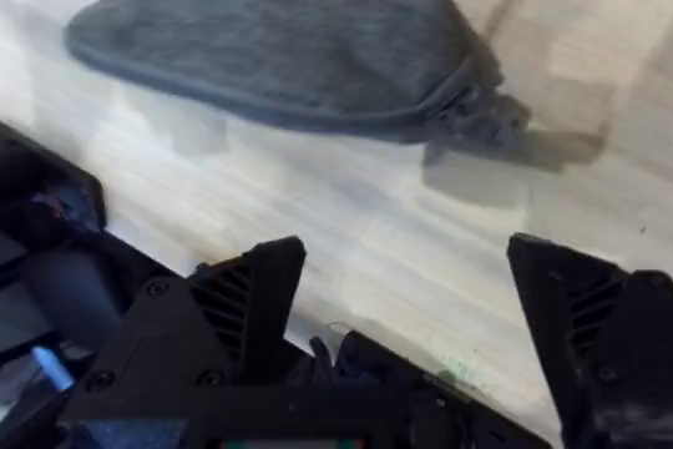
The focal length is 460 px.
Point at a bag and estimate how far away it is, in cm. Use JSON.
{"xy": [276, 56], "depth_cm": 23.6}
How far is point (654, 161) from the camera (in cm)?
24.1
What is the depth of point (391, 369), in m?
0.398
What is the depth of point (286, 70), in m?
0.235
